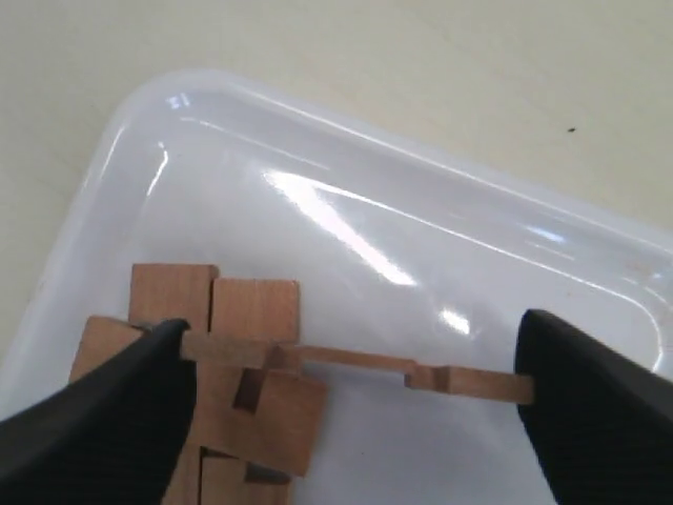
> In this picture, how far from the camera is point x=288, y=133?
Roughly 16.5 centimeters.
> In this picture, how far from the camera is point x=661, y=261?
Roughly 14.9 centimeters.
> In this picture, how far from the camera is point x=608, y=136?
Roughly 15.8 centimeters.
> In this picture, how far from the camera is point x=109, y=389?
Roughly 8.5 centimeters.
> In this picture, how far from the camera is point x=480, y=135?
Roughly 16.2 centimeters.
